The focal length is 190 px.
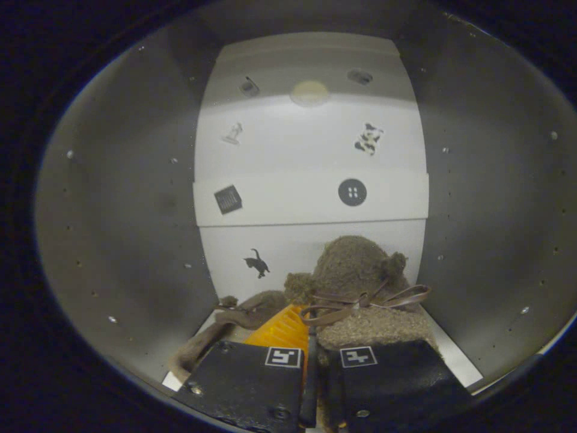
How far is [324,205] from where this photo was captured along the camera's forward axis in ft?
0.77

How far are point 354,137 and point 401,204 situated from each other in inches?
4.64

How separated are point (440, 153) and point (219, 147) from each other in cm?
29.0

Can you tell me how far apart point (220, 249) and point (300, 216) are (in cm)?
12.9

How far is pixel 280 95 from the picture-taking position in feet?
0.70

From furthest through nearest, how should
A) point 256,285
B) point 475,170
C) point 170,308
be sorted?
point 256,285
point 170,308
point 475,170

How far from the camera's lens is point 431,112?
0.540ft

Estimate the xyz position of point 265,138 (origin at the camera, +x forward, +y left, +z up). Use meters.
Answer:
(0.226, 0.032, 0.112)

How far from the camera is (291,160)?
228 millimetres

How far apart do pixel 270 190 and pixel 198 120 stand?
174 millimetres

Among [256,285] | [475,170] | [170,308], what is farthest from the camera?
[256,285]

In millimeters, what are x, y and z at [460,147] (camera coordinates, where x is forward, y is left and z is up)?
(133, -183, 90)

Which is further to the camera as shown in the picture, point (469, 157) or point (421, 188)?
point (421, 188)

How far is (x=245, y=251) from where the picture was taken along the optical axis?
0.849 feet

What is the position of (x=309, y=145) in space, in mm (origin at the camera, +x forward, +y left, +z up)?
(222, -23, 99)

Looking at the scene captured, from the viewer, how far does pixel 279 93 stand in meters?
0.21

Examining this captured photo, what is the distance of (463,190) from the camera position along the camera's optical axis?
143mm

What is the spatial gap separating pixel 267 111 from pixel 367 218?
0.21 metres

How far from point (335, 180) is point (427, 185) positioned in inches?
5.18

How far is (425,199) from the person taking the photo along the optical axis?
0.703 ft

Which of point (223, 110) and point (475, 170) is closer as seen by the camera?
point (475, 170)

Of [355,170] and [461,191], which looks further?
[355,170]

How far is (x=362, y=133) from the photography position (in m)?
0.21
